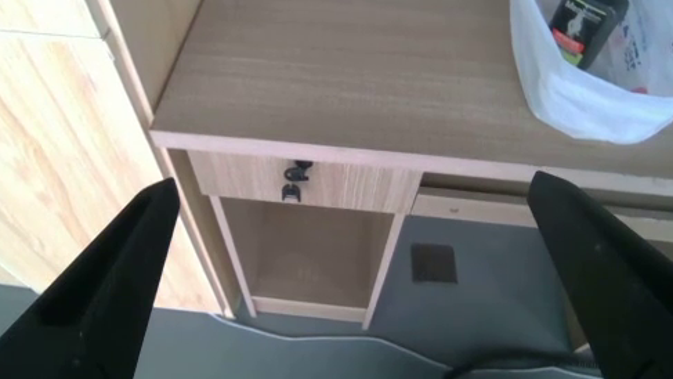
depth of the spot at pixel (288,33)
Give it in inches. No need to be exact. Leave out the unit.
24
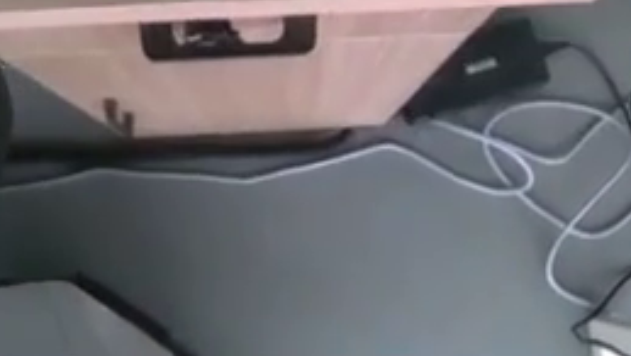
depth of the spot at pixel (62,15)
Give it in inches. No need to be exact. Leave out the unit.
15
